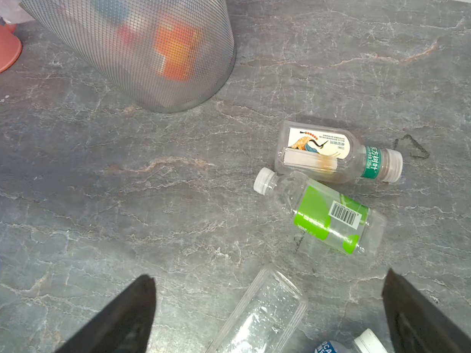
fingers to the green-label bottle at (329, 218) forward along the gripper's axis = 16.2 cm
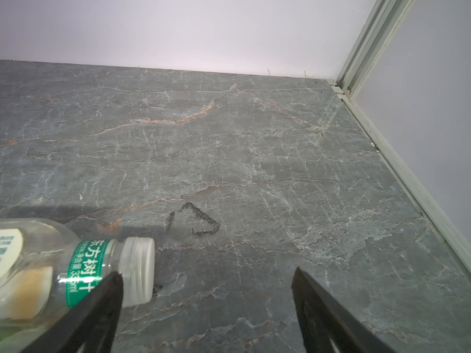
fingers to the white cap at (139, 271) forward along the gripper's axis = 2.4 cm
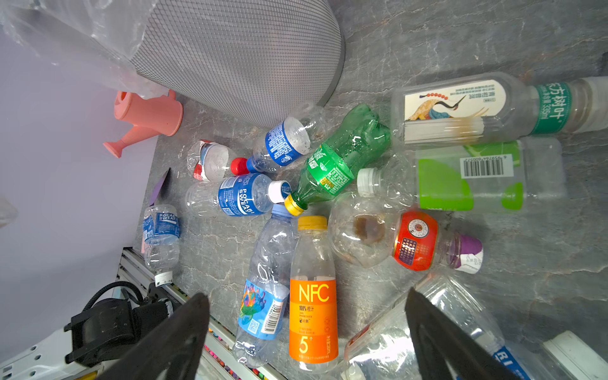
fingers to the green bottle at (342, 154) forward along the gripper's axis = 17.6 cm
